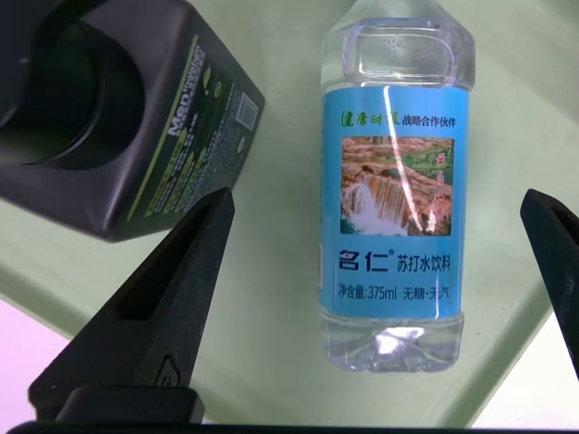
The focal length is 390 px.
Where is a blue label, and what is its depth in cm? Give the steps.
Position in the image: (394, 125)
Endpoints: (389, 317), (396, 86)
Size in pixels = sqrt((396 - 389)^2 + (317 - 86)^2) = 231 px
Real size: about 8.1 cm
Depth = focal length * real size / size in pixels = 390 * 8.1 / 231 = 13.7 cm
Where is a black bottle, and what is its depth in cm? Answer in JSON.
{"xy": [110, 127], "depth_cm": 8.1}
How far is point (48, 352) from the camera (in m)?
0.202
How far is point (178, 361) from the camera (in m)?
0.080
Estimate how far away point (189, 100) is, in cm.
10.4
